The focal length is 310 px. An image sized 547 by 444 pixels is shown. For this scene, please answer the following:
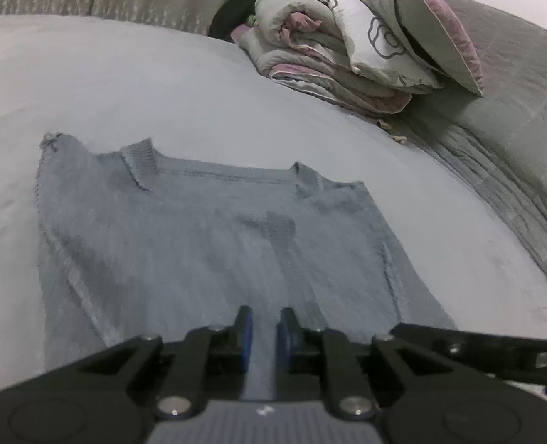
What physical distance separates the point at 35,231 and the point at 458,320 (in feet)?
1.113

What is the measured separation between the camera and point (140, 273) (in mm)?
144

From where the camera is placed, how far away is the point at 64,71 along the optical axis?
32.9cm

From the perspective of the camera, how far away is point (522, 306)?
0.348 m

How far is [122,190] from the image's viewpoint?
189 mm

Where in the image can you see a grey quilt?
(538, 136)

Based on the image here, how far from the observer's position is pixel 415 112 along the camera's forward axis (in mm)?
895

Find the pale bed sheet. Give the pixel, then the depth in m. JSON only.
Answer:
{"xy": [102, 86], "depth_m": 0.327}

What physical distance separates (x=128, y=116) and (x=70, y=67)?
0.212 m

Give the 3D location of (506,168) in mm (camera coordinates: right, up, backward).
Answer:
(616, 153, -636)

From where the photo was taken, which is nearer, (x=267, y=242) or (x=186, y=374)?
(x=186, y=374)

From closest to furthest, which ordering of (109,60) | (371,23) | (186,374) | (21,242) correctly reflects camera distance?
(186,374), (21,242), (109,60), (371,23)

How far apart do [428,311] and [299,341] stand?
0.164m

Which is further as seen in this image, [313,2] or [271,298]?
[313,2]

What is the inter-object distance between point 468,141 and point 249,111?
66.7 cm

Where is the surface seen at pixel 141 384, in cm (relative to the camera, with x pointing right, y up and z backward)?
(-3.5, -4.3, -6.8)

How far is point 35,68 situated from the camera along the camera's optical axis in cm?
31.0

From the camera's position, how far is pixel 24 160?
17.3 cm

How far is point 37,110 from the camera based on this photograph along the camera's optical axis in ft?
0.754
